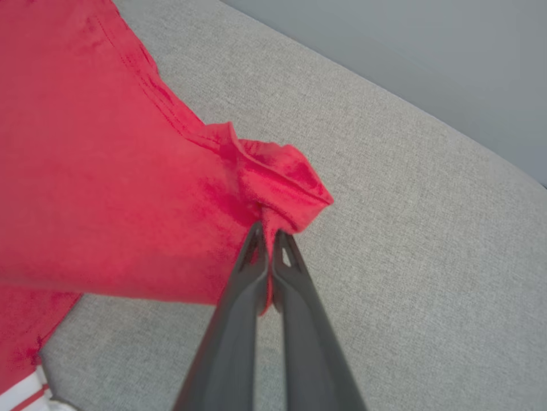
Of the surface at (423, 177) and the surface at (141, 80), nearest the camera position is the surface at (141, 80).
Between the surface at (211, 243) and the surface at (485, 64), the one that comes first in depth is the surface at (211, 243).
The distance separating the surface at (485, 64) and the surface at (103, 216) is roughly 46.0 centimetres.
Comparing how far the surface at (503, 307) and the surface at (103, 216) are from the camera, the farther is the surface at (503, 307).
